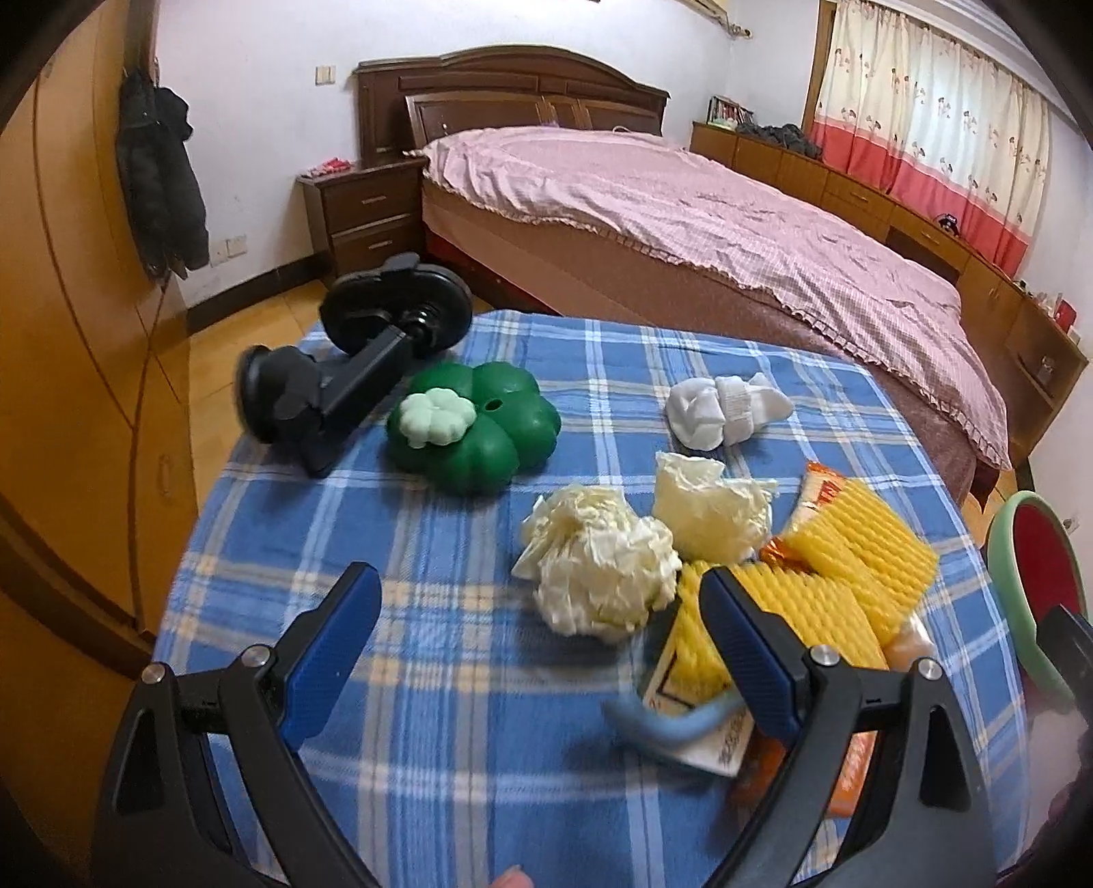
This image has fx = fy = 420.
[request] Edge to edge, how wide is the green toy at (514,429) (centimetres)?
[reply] 9.4 cm
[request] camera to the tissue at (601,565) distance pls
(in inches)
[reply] 5.7 in
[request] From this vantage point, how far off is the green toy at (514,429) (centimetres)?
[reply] 21.9 cm
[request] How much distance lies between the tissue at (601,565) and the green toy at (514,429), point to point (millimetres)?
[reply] 97 mm
